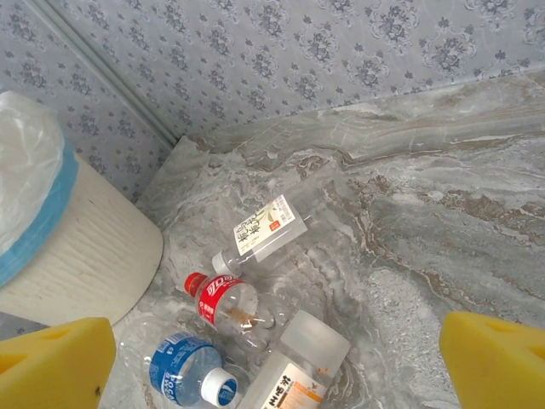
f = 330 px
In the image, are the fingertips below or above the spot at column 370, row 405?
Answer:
above
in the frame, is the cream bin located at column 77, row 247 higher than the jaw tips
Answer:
yes
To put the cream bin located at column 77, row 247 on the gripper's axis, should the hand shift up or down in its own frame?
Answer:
down
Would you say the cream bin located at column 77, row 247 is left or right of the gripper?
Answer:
left
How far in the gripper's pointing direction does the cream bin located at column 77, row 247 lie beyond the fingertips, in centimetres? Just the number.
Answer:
30.2
